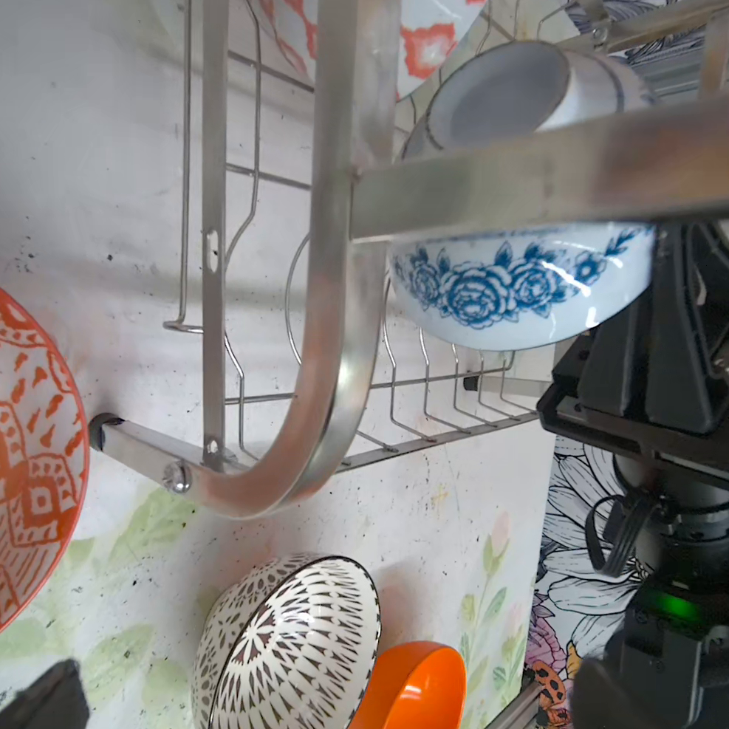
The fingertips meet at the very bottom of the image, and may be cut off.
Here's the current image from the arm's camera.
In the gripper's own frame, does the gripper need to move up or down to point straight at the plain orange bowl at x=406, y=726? In the gripper's frame, pointing straight at the plain orange bowl at x=406, y=726 requires the gripper to move down.
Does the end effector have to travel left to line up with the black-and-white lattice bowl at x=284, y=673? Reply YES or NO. YES
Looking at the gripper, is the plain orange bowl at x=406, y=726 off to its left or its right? Relative to the end effector, the plain orange bowl at x=406, y=726 falls on the right.
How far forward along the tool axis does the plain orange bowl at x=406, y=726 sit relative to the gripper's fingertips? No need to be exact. Only counting the approach direction, the plain orange bowl at x=406, y=726 is forward of the fingertip plane by 18cm.
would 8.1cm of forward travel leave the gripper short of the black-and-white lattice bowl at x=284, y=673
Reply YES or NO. YES
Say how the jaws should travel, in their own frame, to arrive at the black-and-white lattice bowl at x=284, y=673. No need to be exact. In the end effector's own frame, reaching the black-and-white lattice bowl at x=284, y=673 takes a move of 2cm to the left, 17cm down and 13cm forward.
